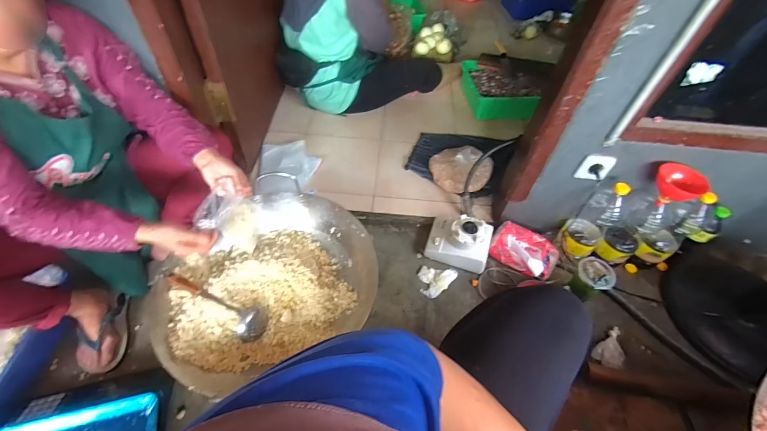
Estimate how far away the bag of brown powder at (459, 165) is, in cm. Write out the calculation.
Edges: (428, 168), (493, 168)
Physical size ≈ 22.6 cm
Size in pixels = 493 - 428 = 65 px
Focal length ≈ 350 px
Depth = focal length * physical size / size in pixels = 350 * 22.6 / 65 = 121.7 cm
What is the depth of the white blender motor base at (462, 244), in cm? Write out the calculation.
Edges: (429, 231), (489, 250)
Physical size ≈ 18.9 cm
Size in pixels = sqrt((489 - 429)^2 + (250 - 231)^2) = 63 px
Depth = focal length * physical size / size in pixels = 350 * 18.9 / 63 = 105.0 cm
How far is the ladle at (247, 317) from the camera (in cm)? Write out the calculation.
Edges: (173, 273), (256, 340)
Physical size ≈ 26.8 cm
Size in pixels = sqrt((256 - 173)^2 + (340 - 273)^2) = 107 px
Depth = focal length * physical size / size in pixels = 350 * 26.8 / 107 = 87.7 cm
